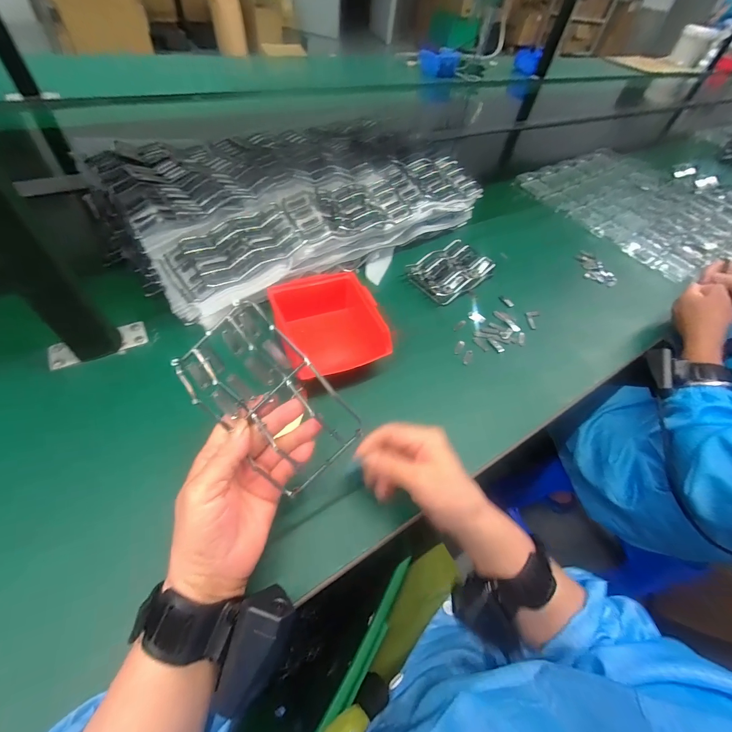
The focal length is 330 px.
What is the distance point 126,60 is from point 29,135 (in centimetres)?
42.0

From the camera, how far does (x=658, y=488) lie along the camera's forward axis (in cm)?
55.2

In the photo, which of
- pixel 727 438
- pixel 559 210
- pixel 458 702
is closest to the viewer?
pixel 458 702

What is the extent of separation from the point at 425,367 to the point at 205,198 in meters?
0.40

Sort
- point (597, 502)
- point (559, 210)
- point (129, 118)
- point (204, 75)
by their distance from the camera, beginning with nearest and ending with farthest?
1. point (597, 502)
2. point (559, 210)
3. point (129, 118)
4. point (204, 75)

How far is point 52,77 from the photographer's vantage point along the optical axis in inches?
40.04

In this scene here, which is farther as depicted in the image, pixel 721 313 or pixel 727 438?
pixel 721 313

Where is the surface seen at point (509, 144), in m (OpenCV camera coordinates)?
(0.774, -1.189, 1.782)

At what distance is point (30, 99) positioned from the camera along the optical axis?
0.87m

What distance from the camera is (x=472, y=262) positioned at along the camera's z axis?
60.8 centimetres

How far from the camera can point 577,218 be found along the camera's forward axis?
778 mm

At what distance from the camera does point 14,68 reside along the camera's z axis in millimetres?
803

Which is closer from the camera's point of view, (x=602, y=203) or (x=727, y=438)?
(x=727, y=438)

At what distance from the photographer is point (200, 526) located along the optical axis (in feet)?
0.74

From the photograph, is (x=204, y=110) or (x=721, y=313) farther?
(x=204, y=110)

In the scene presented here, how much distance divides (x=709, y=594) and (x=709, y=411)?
619 mm

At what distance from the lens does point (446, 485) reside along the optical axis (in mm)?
290

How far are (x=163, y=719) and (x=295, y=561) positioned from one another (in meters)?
0.14

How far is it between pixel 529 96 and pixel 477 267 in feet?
5.28

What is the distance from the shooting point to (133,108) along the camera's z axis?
101.5 centimetres

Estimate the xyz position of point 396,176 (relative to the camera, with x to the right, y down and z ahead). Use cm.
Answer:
(5.4, -33.8, 59.2)

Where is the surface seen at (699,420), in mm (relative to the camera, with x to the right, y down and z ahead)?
(441, 72, 438)

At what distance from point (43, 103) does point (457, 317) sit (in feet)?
4.10
